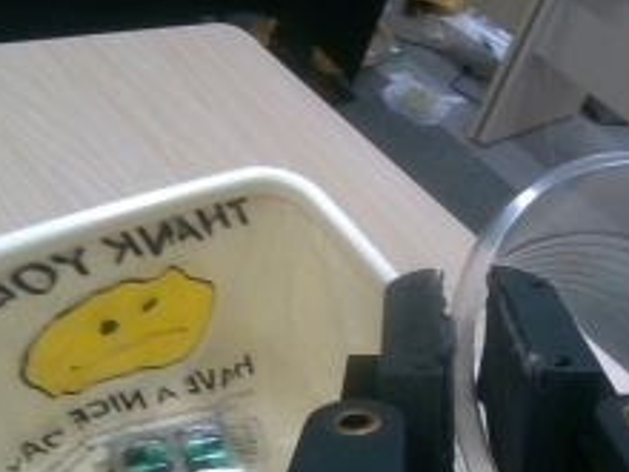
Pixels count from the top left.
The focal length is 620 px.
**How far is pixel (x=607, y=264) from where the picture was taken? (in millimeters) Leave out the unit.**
174

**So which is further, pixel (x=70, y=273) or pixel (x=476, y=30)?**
pixel (x=476, y=30)

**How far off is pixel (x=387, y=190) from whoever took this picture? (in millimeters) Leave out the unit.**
528

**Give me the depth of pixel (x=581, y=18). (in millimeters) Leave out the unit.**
1516

